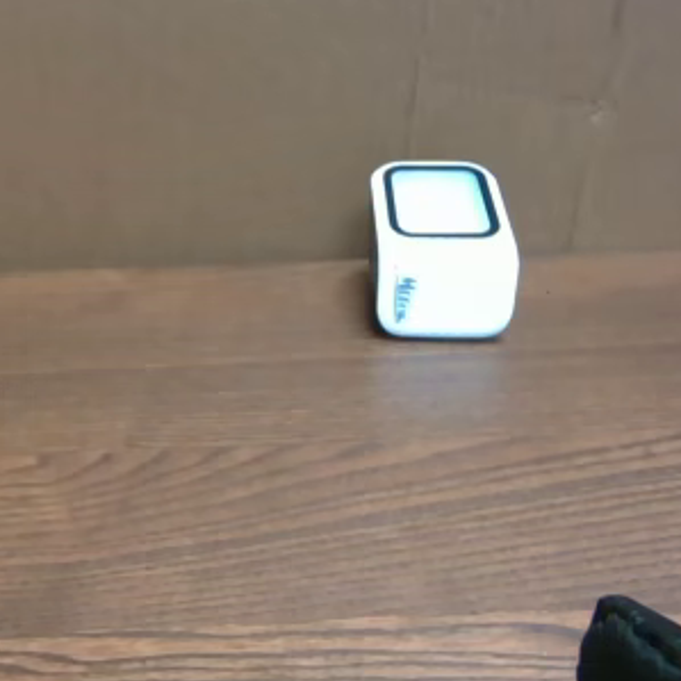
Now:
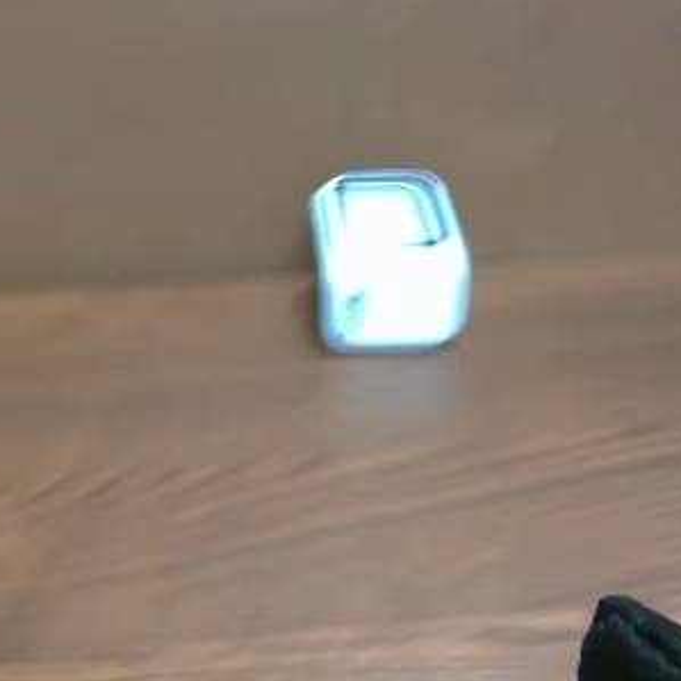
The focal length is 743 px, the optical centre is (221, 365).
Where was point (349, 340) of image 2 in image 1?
[401, 326]
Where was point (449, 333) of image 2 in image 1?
[502, 325]
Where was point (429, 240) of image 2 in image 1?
[480, 231]
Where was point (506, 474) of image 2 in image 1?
[555, 470]
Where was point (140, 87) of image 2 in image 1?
[192, 64]
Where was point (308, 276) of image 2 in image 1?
[365, 258]
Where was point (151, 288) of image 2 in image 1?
[195, 268]
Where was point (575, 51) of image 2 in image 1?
[643, 37]
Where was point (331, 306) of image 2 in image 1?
[382, 291]
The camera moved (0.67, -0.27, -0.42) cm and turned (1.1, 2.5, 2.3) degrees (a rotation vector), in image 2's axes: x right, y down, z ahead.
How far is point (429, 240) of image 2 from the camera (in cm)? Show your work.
Same point in image 1: (480, 231)
Lens distortion: small
Corrected for the turn = (480, 231) rotated by (-1.1, -2.5, -2.3) degrees = (438, 238)
Disparity in x = 438 - 429 = 9 px, too small to triangulate
Estimated depth: about 50.0 cm
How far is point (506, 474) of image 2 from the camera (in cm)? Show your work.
Same point in image 1: (555, 470)
Lens distortion: small
Corrected for the turn = (555, 470) rotated by (-1.1, -2.5, -2.3) degrees = (522, 470)
Disparity in x = 522 - 506 = 16 px
Pixels from centre = 522 - 221 = 301 px
Depth = (focal length * move right - pixels from centre * move ahead) / disparity = (743 * 0.67 - 301 * (-0.42)) / 16 = (497.81 - (-126.42)) / 16 = 624.23 / 16 = 39.0 cm
